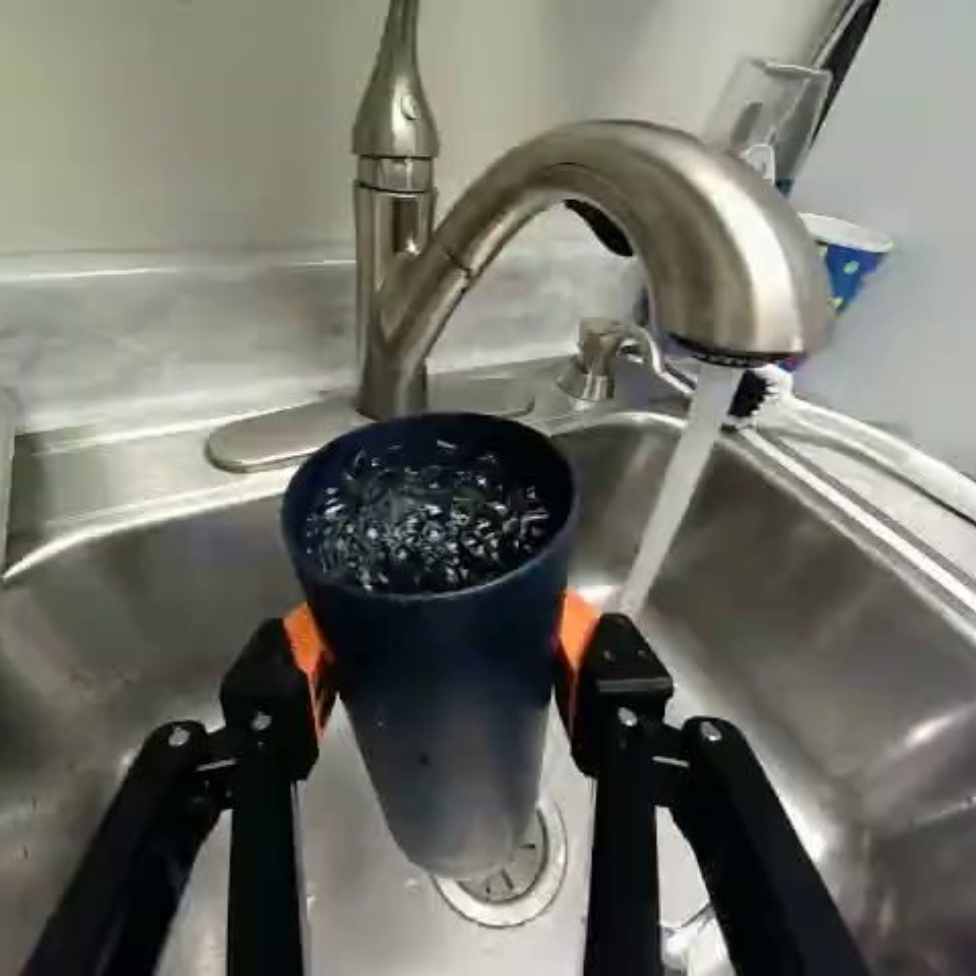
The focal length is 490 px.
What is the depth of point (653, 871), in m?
0.091
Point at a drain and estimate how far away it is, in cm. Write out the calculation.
Pixel: (499, 899)
Edges: (461, 914), (565, 839)
Span in pixels = sqrt((565 - 461)^2 + (914 - 839)^2) = 128 px
Physical span ≈ 9.5 cm
Distance = focal length * physical span / span in pixels = 490 * 9.5 / 128 = 36.4 cm
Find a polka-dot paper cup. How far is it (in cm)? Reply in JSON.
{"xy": [852, 249], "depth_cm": 36.7}
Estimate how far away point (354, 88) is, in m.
0.317
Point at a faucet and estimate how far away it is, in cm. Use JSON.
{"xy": [726, 249], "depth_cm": 14.0}
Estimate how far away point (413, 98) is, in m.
0.240
